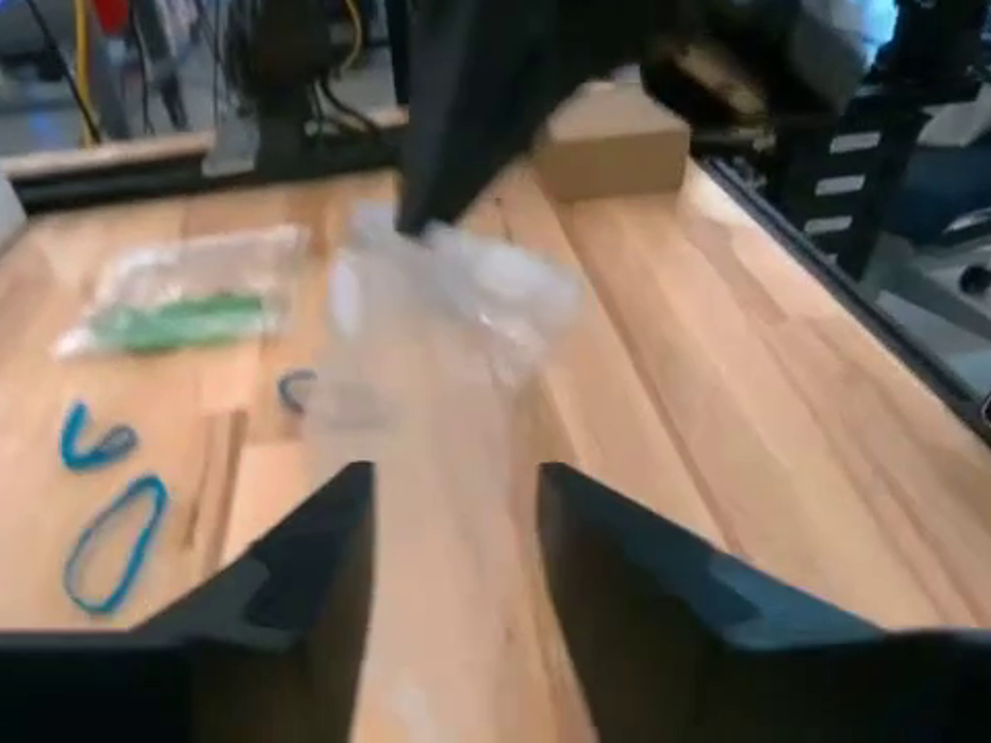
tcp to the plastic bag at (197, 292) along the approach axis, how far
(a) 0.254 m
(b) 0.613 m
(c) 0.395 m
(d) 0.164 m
(c) 0.395 m
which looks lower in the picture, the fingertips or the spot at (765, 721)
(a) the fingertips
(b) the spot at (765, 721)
(b) the spot at (765, 721)
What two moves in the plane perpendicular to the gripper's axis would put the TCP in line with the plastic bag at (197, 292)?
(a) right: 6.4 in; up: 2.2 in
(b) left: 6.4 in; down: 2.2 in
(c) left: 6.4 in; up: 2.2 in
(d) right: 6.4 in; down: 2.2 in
(b) left: 6.4 in; down: 2.2 in
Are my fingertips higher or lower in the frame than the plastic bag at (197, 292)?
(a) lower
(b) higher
(a) lower
